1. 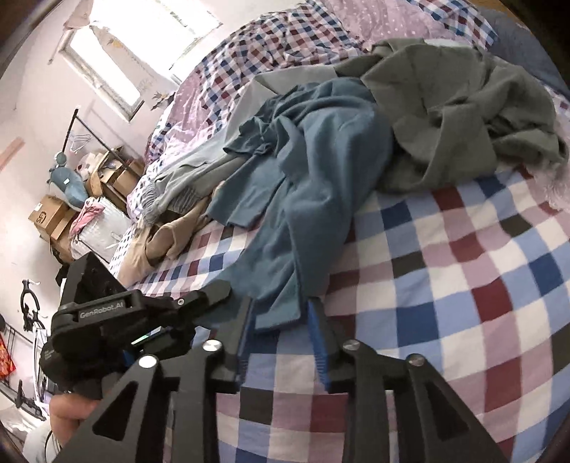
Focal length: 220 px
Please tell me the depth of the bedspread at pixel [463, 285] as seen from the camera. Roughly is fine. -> approx. 0.09 m
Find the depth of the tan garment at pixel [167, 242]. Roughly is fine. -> approx. 0.33 m
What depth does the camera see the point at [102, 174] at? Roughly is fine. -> approx. 1.07 m
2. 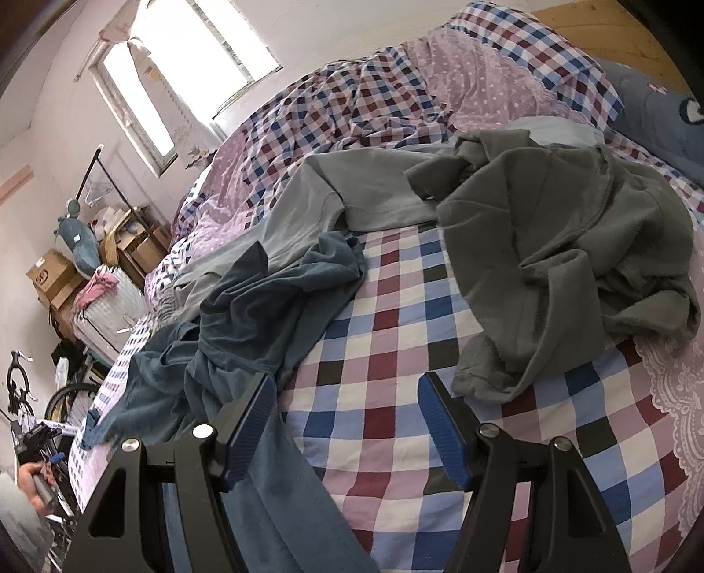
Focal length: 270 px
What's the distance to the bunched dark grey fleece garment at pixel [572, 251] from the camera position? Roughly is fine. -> approx. 0.14 m
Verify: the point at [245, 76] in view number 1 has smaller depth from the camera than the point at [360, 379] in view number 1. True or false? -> false
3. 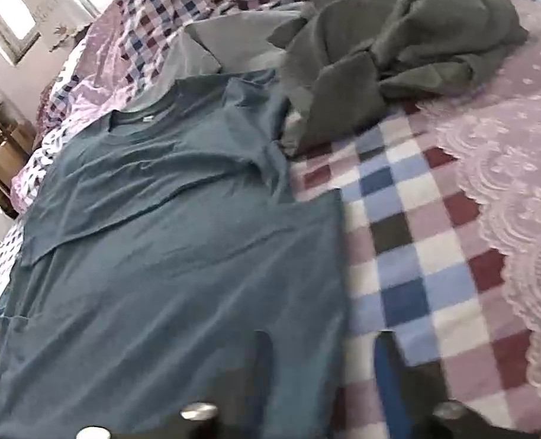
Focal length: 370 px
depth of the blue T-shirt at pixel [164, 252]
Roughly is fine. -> approx. 0.32 m
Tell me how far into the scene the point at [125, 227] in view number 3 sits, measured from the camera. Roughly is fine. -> approx. 0.42 m
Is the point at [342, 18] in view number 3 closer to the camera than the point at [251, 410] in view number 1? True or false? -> false
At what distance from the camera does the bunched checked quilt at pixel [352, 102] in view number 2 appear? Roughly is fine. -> approx. 0.56 m
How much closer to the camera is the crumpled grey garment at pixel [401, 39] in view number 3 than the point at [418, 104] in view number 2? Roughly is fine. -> 0.20 m
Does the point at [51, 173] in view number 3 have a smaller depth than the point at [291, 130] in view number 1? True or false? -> false
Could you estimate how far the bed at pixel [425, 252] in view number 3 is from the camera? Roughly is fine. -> approx. 0.19 m
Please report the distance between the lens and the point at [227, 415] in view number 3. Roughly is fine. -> approx. 0.07 m
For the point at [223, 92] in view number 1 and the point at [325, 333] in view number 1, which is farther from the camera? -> the point at [223, 92] in view number 1
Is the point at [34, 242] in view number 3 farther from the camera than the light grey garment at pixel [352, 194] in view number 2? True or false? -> true
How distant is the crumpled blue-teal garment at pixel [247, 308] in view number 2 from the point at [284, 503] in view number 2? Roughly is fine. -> approx. 0.19 m
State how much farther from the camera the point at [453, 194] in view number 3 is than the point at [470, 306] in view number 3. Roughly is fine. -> approx. 0.05 m
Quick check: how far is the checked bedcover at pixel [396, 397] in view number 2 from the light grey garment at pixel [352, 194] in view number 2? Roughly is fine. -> approx. 0.31 m
